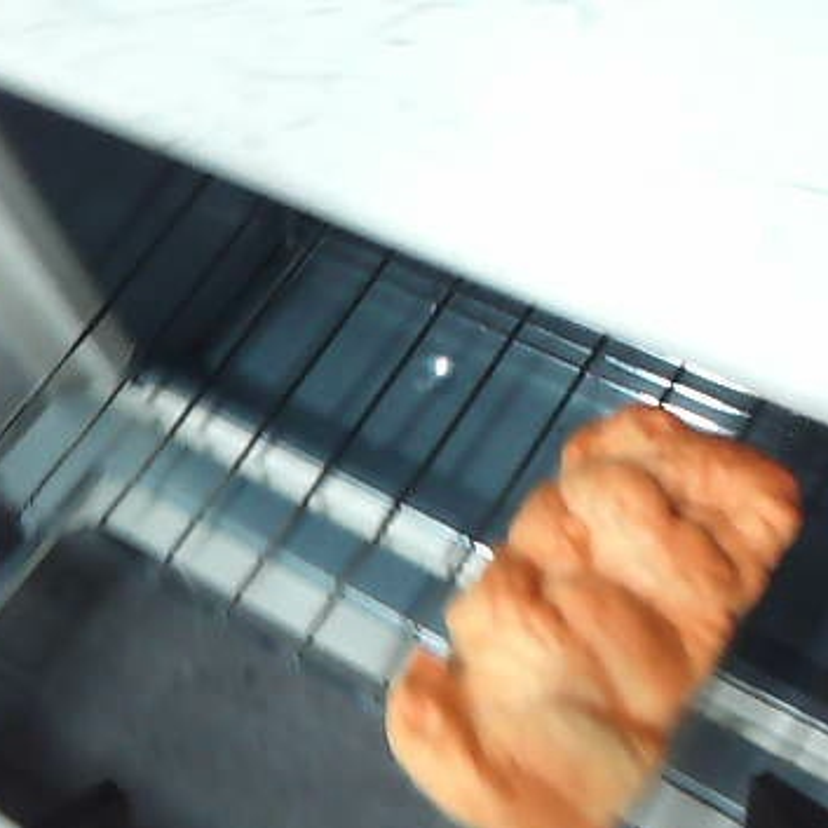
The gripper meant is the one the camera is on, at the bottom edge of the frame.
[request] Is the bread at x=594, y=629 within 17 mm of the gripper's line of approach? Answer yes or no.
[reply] No
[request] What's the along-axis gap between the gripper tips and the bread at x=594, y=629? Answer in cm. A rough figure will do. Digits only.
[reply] 9
